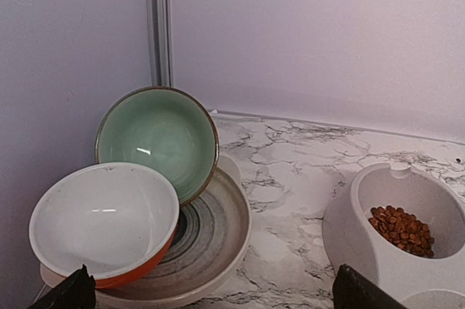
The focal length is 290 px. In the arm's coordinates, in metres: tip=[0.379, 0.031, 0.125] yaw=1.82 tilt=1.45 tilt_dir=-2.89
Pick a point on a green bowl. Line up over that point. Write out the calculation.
Green bowl: at (159, 129)
Where the gripper would land: below the image
Error right in the image ≈ -0.054 m
Error up in the image ≈ 0.200 m
Image right, in the arm's axes = (cos(yaw), sin(yaw)) = (cos(1.82), sin(1.82)) = (-0.247, 0.969)
Image up, in the arm's axes = (-sin(yaw), cos(yaw)) = (-0.969, -0.247)
Move = error right × image right + error up × image up = -0.054 × (-0.247, 0.969) + 0.200 × (-0.969, -0.247) = (-0.180, -0.102) m
Goal = tip + move = (0.379, 0.031) + (-0.180, -0.102) = (0.199, -0.071) m
Distance to move = √((-0.180)² + (-0.102)²) = 0.207 m
Lined up before moving (within 0.02 m)? 0.207 ≥ 0.02, so no
